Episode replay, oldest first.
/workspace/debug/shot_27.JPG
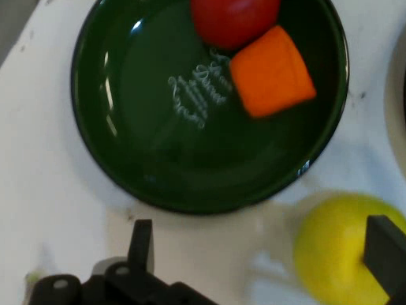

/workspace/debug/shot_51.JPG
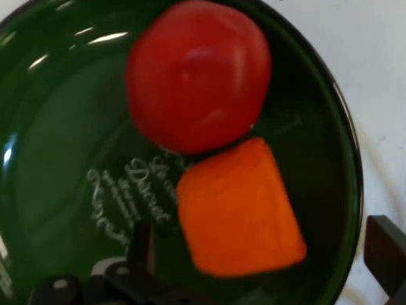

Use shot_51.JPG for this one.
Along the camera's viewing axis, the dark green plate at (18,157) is 280 mm out.
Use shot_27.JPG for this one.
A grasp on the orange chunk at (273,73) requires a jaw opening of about 51 mm.
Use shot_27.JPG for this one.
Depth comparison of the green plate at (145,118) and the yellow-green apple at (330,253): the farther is the green plate.
